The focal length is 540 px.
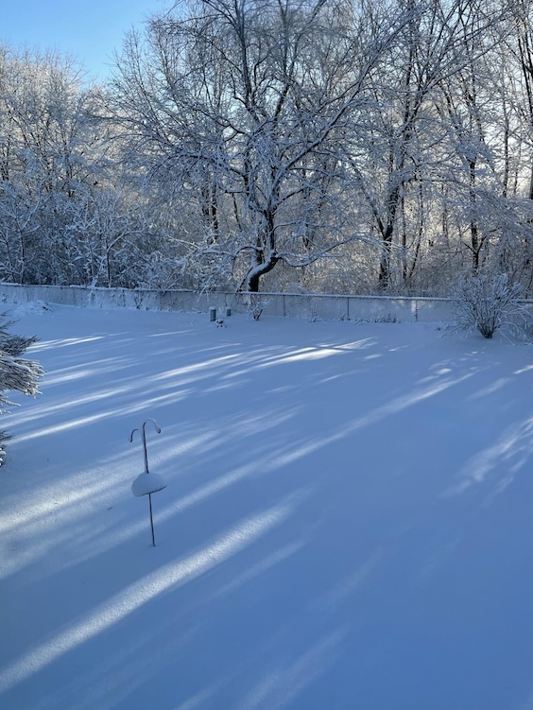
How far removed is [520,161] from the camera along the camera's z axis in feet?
54.5

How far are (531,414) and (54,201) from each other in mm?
20962

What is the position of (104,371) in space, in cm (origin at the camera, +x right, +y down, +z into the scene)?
(-263, 26, 877)

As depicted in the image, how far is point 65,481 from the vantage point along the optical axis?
15.2 ft

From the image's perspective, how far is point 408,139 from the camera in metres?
15.2

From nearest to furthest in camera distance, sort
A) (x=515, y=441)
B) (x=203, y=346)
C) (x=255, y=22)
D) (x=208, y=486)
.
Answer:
(x=208, y=486) → (x=515, y=441) → (x=203, y=346) → (x=255, y=22)

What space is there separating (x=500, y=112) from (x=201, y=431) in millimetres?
15610

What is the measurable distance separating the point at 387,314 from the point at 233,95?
7.64 meters

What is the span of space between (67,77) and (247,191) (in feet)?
54.3

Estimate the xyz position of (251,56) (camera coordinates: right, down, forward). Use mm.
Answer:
(-393, -8053, 14468)

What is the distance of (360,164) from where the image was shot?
1391 cm

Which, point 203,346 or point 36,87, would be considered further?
point 36,87

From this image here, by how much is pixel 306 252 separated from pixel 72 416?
10367 millimetres

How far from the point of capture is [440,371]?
8.35 m

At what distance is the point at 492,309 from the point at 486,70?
9538mm

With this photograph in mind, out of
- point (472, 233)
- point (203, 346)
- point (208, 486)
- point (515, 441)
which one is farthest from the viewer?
point (472, 233)

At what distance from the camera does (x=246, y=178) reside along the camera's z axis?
46.9 ft

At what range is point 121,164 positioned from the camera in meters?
14.7

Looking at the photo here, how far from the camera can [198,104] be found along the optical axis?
1431 cm

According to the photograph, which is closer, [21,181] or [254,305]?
[254,305]

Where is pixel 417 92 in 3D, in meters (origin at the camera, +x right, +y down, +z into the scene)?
(4.09, -7.13, 14.53)

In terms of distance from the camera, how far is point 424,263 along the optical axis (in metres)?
18.6
